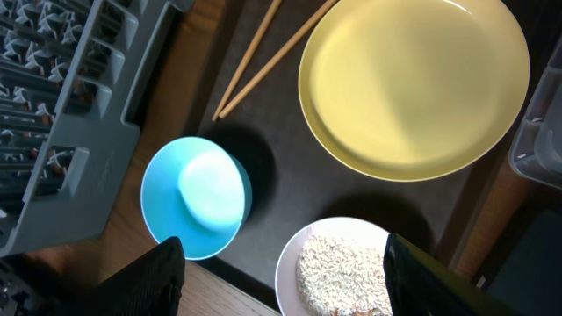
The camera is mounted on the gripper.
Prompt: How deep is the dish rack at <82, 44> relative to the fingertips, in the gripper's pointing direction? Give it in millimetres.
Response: about 210 millimetres

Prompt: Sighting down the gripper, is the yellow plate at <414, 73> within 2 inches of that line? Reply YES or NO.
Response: NO

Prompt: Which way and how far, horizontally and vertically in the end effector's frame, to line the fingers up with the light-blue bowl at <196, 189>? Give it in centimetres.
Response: left by 9.6 centimetres / down by 9.9 centimetres

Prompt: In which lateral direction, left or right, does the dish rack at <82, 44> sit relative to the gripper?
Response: left

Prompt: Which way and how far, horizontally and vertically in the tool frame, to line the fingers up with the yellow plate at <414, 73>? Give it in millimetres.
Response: right by 127 millimetres / up by 32 millimetres

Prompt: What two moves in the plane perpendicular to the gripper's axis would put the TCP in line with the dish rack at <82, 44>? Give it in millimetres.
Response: left by 184 millimetres / up by 57 millimetres

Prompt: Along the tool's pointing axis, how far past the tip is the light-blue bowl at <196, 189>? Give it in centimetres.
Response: about 21.0 centimetres

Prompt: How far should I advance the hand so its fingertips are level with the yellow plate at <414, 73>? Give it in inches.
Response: about 8.0 inches

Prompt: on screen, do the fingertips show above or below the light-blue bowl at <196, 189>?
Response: below

